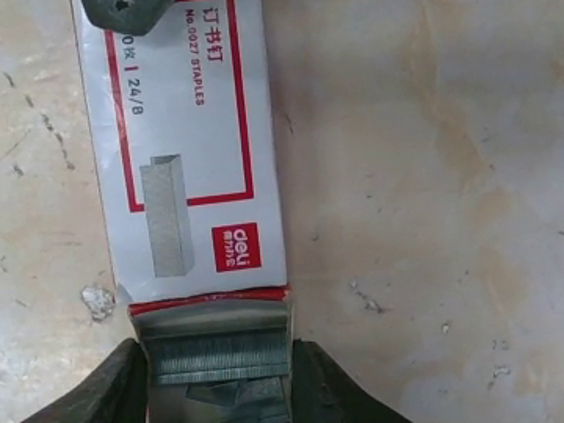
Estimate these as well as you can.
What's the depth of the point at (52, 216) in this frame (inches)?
It's about 5.6 inches away.

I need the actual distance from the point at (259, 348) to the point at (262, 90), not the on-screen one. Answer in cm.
I get 5.7 centimetres.

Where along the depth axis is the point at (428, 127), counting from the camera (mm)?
Approximately 146 millimetres.

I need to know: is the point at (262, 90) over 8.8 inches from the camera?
no

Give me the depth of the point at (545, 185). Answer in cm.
15.1 centimetres or so.

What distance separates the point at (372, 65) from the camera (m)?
About 0.143 metres.

